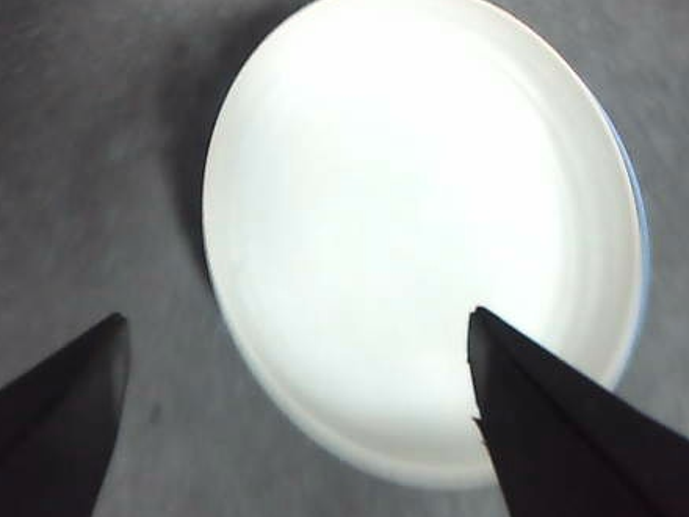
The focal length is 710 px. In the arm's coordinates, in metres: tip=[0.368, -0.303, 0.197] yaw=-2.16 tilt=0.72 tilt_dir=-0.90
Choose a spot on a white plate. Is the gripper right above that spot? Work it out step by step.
White plate: pixel (412, 166)
Where the gripper would land: (192, 371)
Gap right in the image ≈ 0.094 m
Gap up in the image ≈ 0.088 m
Image right, in the arm's axes = (cos(yaw), sin(yaw)) = (cos(-2.16), sin(-2.16)) = (-0.556, -0.831)
Image up, in the arm's axes = (-sin(yaw), cos(yaw)) = (0.831, -0.556)
Move = gap right × image right + gap up × image up = 0.094 × (-0.556, -0.831) + 0.088 × (0.831, -0.556) = (0.021, -0.127) m
New position = tip + move = (0.368, -0.303) + (0.021, -0.127) = (0.389, -0.430) m
Distance to move = √(0.021² + (-0.127)²) = 0.129 m
Lined up (within 0.02 m)? 0.129 ≥ 0.02, so no
